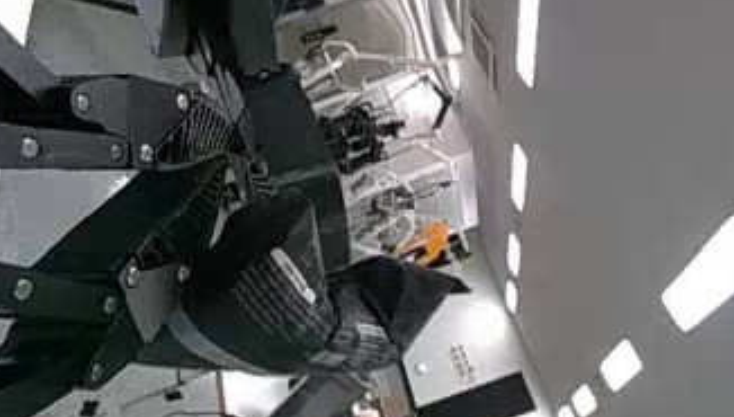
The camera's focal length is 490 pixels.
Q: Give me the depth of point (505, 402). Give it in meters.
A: I'd say 9.33 m.
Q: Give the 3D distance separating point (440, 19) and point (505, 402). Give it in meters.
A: I'd say 7.14 m.
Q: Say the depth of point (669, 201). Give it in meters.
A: 2.90 m.
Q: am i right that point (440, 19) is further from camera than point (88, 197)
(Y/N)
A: Y
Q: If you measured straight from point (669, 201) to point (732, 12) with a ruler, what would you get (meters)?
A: Looks like 1.29 m.
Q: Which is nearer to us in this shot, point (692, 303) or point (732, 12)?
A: point (732, 12)
